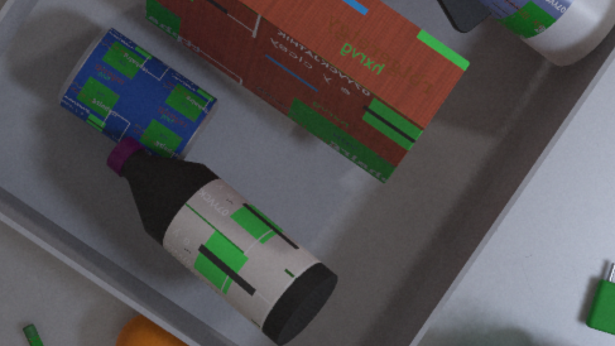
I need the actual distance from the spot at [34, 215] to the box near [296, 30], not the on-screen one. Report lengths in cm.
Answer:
32
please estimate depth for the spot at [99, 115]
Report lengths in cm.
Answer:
133
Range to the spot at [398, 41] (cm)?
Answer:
117
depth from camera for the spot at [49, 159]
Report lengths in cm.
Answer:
139
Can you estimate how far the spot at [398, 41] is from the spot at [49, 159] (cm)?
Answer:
36
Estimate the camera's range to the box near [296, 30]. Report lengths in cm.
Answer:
116
